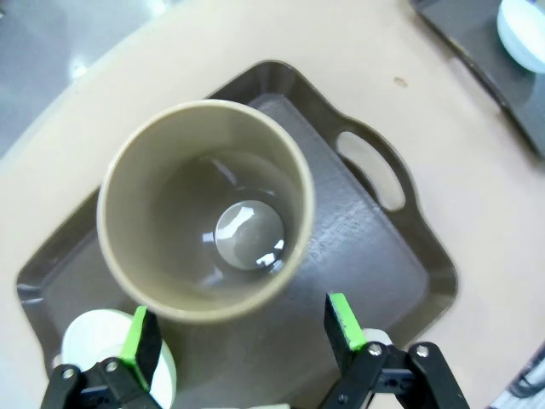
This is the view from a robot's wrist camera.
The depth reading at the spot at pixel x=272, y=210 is 10.7 inches.
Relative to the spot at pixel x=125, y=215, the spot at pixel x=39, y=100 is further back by 47.4 inches.
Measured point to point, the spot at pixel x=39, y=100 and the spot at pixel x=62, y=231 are 64.8 inches apart.
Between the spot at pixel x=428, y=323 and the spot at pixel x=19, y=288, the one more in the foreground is the spot at pixel x=428, y=323.
